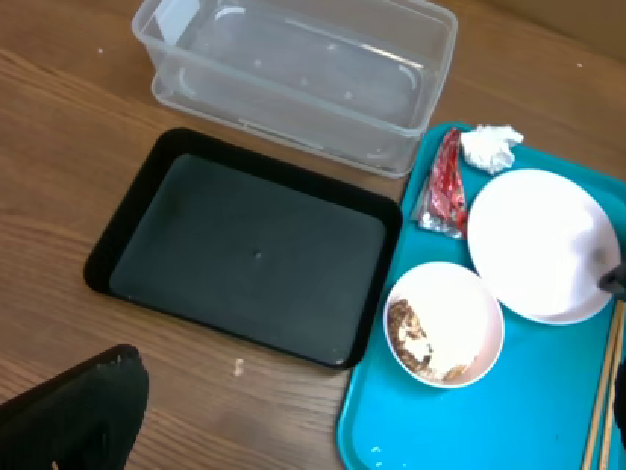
### Euclidean distance, fingertips → the bowl at (440, 288)?
~43 cm

